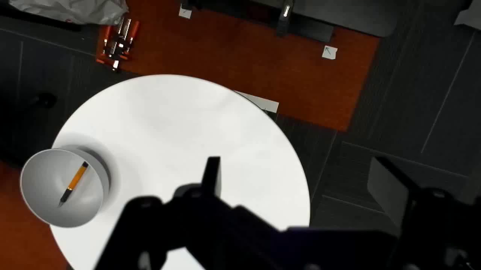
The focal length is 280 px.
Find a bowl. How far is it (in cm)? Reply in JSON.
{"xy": [41, 183], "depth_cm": 59.8}
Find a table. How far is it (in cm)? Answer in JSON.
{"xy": [165, 120], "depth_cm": 58.1}
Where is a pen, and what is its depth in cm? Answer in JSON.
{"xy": [77, 177], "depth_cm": 59.8}
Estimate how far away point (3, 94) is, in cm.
136.5
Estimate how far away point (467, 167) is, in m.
1.392
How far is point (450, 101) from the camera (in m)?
1.321
